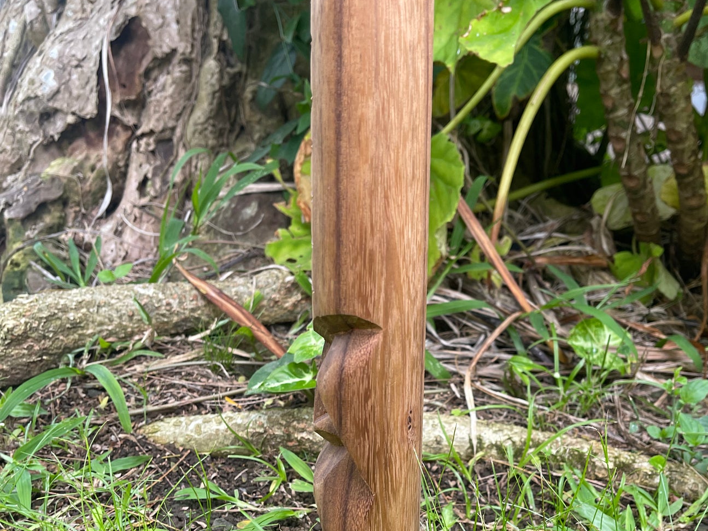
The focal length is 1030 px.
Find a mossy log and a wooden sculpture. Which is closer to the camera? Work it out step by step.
Mossy log: pixel (435, 445), depth ≈ 60.8 cm
Wooden sculpture: pixel (370, 307), depth ≈ 39.7 cm
Compare the depths: 39.7 < 60.8
Answer: wooden sculpture
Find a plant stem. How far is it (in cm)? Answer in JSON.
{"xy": [527, 124], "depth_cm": 71.6}
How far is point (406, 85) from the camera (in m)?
0.382
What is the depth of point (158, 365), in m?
0.680
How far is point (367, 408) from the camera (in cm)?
40.8
